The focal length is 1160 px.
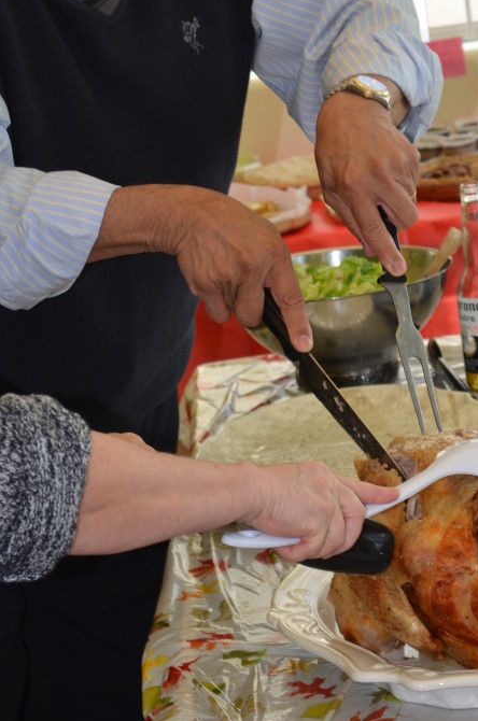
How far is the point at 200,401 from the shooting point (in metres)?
2.13

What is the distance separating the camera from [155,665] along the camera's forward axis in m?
1.27

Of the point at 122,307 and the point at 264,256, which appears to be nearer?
the point at 264,256

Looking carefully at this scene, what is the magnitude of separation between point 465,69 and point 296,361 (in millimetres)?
3170

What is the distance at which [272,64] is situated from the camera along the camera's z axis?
1967mm

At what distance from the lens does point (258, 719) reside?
3.67 feet

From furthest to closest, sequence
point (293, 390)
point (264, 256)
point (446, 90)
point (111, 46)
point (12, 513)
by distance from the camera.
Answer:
point (446, 90) → point (293, 390) → point (111, 46) → point (264, 256) → point (12, 513)

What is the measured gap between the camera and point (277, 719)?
111 centimetres

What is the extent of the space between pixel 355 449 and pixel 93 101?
0.65m

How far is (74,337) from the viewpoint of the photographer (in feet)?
5.81

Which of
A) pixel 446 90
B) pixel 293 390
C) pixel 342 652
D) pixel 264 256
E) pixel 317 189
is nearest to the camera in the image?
pixel 342 652

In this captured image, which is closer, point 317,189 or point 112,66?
point 112,66

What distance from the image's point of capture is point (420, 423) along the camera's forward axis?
1412 mm

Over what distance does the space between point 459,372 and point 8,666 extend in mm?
885

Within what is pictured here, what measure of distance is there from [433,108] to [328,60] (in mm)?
180

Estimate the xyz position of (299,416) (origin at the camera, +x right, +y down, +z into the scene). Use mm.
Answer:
(92, 85, 1752)

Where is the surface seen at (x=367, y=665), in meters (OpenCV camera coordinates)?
(0.12, 0.28, 1.08)

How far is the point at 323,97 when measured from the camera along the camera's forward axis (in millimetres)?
1844

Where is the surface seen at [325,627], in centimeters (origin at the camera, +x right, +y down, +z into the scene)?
(9, 26, 116)

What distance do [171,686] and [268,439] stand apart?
1.82 ft

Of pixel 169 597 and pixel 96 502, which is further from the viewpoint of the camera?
pixel 169 597

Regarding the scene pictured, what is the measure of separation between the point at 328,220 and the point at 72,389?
1.86m

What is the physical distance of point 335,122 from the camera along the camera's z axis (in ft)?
5.24
